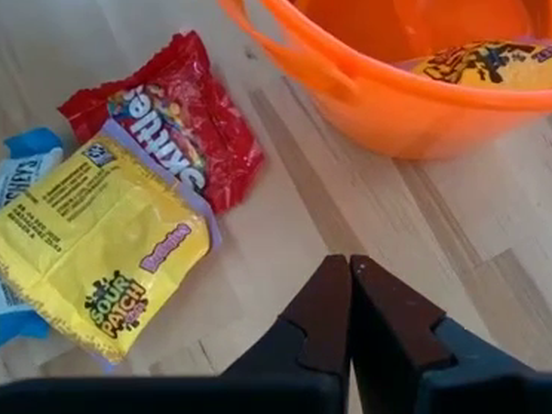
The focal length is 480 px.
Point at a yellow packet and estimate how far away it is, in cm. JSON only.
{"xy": [95, 244], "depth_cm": 19.0}
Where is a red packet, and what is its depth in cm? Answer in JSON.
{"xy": [171, 104], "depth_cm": 21.1}
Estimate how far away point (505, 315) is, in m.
0.20
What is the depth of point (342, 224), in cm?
21.2
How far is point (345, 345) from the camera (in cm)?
6.7
